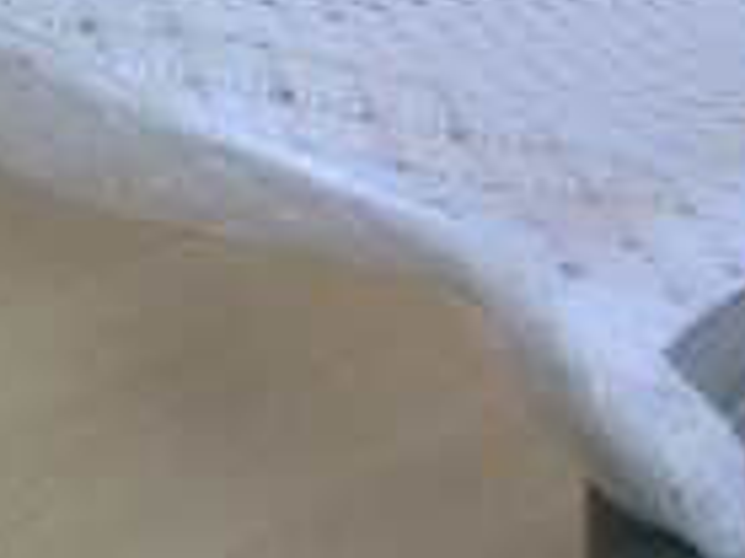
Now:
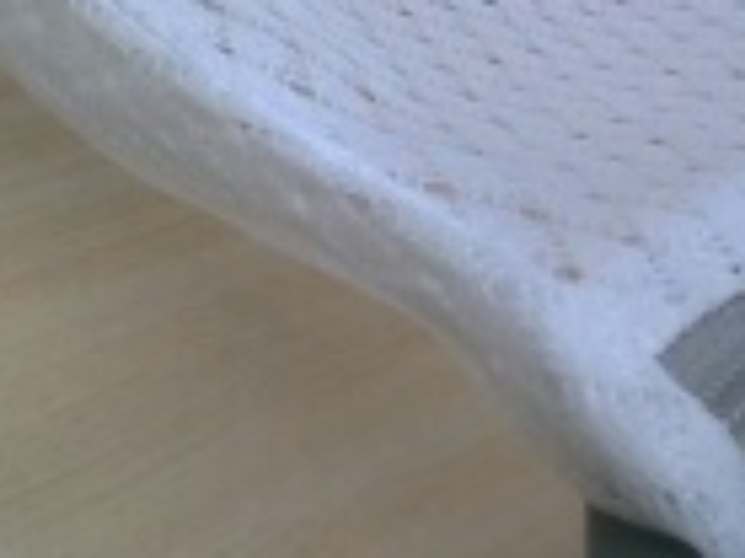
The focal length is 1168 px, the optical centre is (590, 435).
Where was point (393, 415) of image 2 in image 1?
[322, 438]
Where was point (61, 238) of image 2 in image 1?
out of view
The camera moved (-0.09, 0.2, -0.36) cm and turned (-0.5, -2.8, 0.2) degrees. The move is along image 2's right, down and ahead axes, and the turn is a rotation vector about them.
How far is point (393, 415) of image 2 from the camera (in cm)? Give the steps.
In image 1: (322, 438)
Lens distortion: small
Corrected for the turn = (322, 438) rotated by (0.5, 2.8, -0.2) degrees = (381, 429)
Shift in y = 429 - 415 = 14 px
Pixels from centre = 429 - 435 = -6 px
Depth = (focal length × move down - pixels from centre × move ahead) / shift = (1168 × 0.2 - (-6) × (-0.36)) / 14 = (233.6 - 2.16) / 14 = 231.44 / 14 = 16.5 cm
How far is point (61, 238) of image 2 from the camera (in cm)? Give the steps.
In image 1: out of view, so can't triangulate
Depth by eye ≈ 14.9 cm
